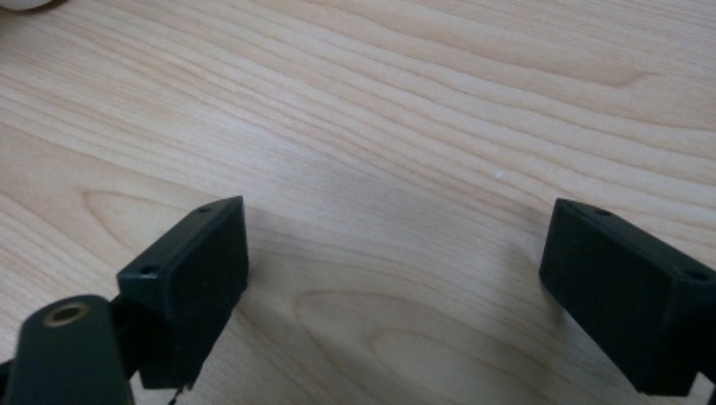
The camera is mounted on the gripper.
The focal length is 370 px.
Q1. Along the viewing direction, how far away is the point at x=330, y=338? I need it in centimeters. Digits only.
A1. 9.8

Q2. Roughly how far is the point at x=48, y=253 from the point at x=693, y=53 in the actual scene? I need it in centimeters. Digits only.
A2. 23.6

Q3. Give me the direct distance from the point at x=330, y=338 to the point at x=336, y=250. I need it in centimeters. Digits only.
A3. 2.5

